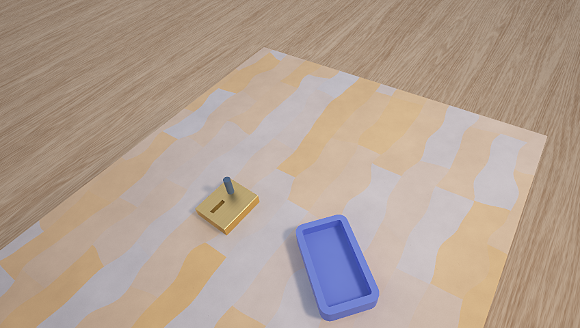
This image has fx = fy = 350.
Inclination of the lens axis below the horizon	48 degrees
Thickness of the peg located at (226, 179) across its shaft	1.0 cm
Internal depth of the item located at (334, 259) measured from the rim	1.3 cm
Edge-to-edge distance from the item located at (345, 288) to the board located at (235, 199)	7.6 cm
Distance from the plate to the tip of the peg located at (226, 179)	2.6 cm
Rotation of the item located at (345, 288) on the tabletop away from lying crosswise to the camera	75 degrees
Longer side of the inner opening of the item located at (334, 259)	9.6 cm
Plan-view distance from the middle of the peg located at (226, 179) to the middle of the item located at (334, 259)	17.1 cm
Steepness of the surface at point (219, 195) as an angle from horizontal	0 degrees
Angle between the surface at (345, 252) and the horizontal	0 degrees
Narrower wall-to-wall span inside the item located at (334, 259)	5.0 cm
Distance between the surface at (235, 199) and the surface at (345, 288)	18.1 cm
